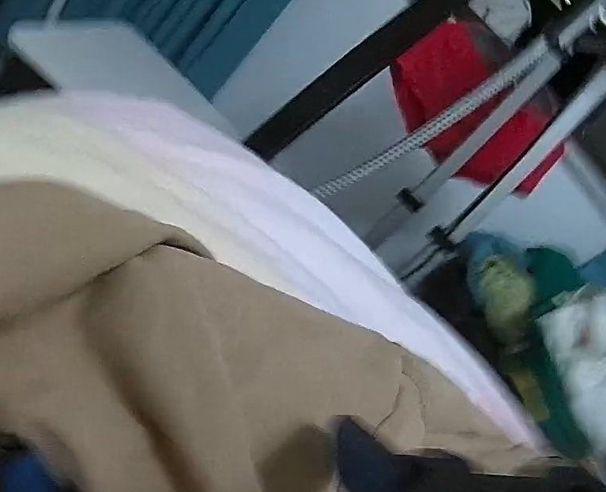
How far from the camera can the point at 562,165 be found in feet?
4.856

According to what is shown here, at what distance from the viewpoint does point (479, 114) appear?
1091 mm

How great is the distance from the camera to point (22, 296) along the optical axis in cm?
14.7

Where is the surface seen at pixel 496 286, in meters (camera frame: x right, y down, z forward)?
(0.426, 0.082, 1.237)

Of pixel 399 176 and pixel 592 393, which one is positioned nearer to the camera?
pixel 592 393

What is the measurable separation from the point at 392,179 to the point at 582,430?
753 millimetres

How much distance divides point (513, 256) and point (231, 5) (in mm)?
1003

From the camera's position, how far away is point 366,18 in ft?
5.067

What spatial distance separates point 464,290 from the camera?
1271mm

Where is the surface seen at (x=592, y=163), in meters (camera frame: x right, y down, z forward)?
(0.816, -0.237, 1.493)

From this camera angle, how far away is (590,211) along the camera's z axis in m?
1.490

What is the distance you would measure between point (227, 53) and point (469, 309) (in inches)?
37.65

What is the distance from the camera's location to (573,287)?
122.3cm

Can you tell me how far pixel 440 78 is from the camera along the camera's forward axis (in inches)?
43.26

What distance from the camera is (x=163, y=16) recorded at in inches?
64.02

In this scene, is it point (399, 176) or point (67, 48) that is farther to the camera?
point (399, 176)

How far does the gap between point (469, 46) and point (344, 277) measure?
0.909 metres

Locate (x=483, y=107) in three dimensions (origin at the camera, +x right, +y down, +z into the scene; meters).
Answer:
(0.355, -0.266, 1.080)

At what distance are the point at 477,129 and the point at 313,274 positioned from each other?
85.0 cm

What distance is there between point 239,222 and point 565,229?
4.688ft
